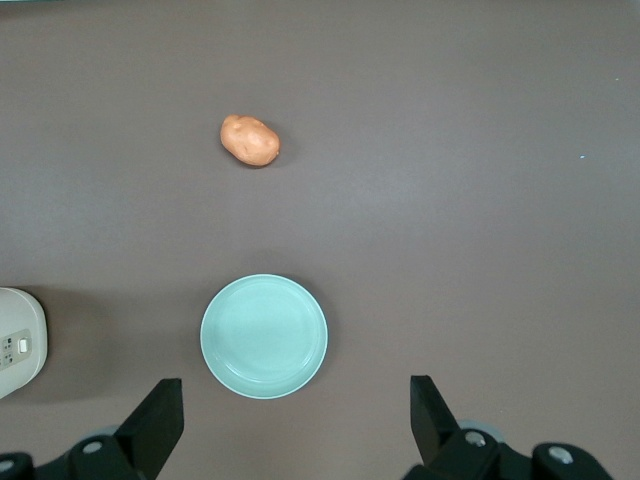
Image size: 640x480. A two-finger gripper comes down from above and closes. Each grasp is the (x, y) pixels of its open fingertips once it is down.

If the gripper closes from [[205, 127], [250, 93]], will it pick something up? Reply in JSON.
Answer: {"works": false, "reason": "misses"}

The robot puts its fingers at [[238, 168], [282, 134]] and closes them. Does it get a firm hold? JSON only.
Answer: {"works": true}

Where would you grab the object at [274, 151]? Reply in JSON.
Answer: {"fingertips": [[241, 168], [261, 116]]}

